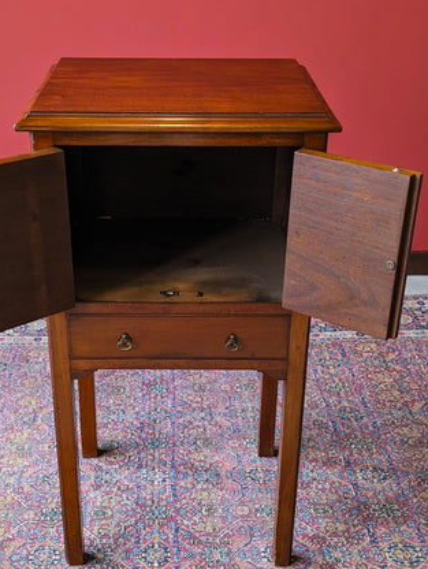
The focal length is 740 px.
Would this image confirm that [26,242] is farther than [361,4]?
No

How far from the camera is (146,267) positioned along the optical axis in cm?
173

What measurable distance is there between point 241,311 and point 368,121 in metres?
1.73

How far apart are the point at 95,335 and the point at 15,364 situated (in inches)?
44.9

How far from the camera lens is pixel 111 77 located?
1.75 m

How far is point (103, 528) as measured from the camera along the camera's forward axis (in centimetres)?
196

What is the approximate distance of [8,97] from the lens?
2.94 meters

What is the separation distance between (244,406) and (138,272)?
918mm

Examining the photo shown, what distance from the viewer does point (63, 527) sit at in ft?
6.05

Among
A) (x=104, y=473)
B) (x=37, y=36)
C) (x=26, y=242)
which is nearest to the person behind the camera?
(x=26, y=242)

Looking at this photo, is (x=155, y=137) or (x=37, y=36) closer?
(x=155, y=137)

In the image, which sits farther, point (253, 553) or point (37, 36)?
point (37, 36)

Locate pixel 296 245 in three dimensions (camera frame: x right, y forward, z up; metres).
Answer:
(0.16, 1.48, 0.08)

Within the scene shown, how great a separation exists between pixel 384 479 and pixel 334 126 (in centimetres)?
115

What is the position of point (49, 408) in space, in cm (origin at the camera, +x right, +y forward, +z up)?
(-54, 241, -41)

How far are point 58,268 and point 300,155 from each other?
0.52 meters

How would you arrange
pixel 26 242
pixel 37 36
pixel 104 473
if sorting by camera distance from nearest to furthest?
1. pixel 26 242
2. pixel 104 473
3. pixel 37 36

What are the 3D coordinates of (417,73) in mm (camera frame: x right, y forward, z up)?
(805, 3019, 837)

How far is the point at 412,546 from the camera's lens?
194 centimetres

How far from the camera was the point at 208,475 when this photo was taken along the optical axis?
7.08 ft

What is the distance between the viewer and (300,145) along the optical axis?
1.51m

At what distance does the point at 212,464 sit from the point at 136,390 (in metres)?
0.46

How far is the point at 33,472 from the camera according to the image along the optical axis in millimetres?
2141
